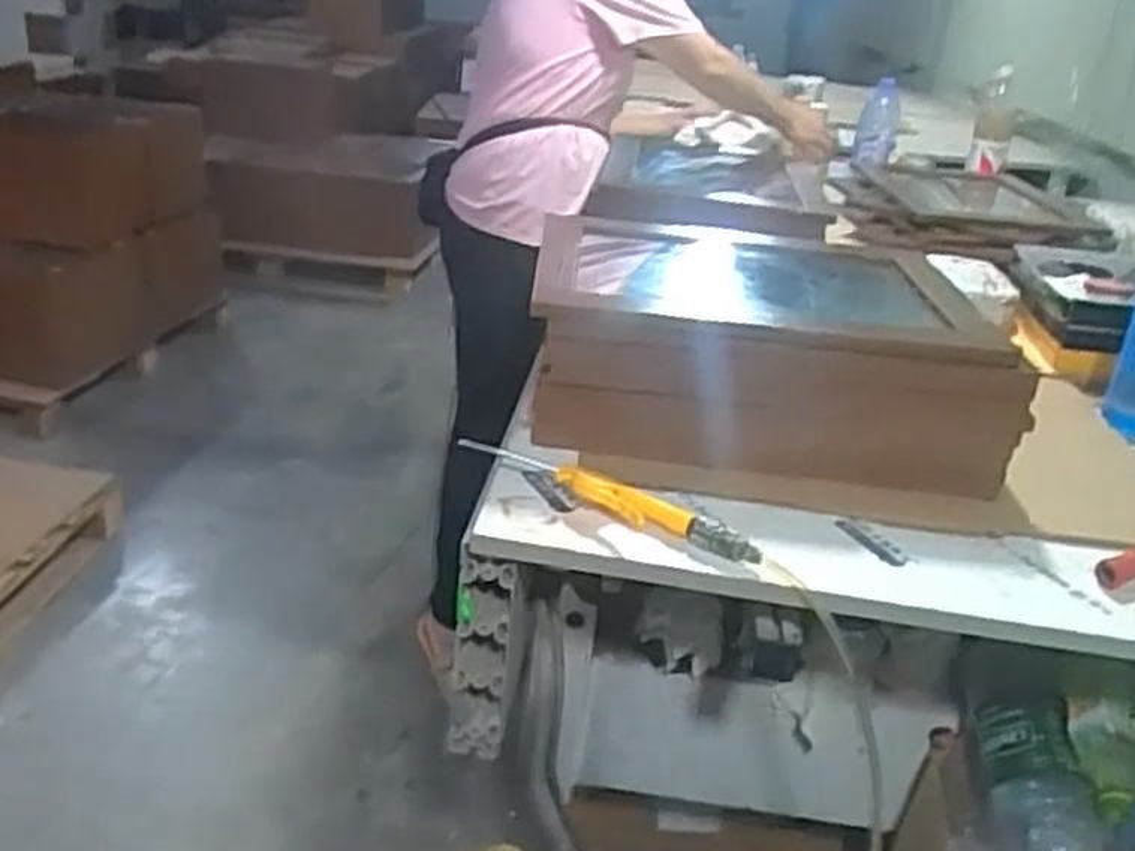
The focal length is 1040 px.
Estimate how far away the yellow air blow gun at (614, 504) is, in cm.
95.2
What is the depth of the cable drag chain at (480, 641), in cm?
98.4
